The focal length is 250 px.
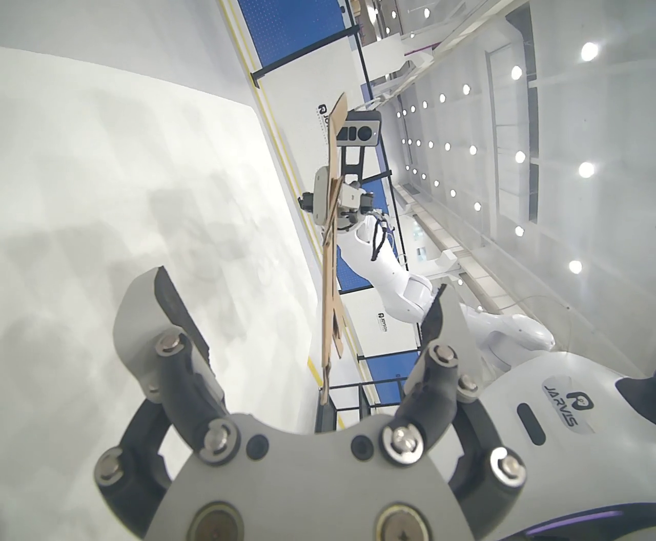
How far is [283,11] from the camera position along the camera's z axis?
88.15 inches

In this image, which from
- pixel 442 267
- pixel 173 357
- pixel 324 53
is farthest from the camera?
pixel 442 267

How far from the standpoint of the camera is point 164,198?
27.2 cm

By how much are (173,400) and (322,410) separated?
2387 mm

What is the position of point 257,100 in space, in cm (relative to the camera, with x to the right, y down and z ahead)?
(-60.8, -188.8, 258.1)

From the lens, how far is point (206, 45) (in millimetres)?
1738

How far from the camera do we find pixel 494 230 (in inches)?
189.79

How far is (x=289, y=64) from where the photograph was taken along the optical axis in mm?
2452

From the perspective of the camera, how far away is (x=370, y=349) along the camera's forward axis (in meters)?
4.003

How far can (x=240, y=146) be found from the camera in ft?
1.621

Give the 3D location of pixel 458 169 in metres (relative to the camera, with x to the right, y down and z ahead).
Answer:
(3.262, -2.369, 5.365)

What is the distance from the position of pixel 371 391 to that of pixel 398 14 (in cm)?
658.6

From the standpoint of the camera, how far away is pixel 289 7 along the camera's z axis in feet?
7.276

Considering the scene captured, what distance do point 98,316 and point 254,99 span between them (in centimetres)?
304.3

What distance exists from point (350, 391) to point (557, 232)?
3896 millimetres

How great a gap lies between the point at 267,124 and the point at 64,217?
304.7 cm

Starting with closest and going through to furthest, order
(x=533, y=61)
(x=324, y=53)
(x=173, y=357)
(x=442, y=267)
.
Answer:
(x=173, y=357) < (x=324, y=53) < (x=533, y=61) < (x=442, y=267)

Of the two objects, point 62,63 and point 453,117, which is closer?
point 62,63

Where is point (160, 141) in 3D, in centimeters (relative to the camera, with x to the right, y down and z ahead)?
(-18.1, -15.8, 28.0)

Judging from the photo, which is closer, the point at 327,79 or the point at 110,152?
the point at 110,152

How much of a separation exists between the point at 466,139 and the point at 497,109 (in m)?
0.973

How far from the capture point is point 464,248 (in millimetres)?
5681

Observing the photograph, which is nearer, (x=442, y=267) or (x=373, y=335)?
(x=373, y=335)
